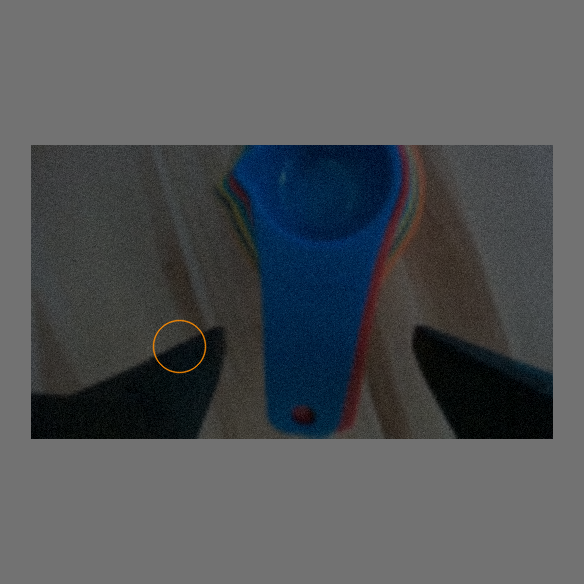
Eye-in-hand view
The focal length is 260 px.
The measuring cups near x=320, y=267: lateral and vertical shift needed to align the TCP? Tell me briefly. About 2 millimeters left and 32 millimeters up.
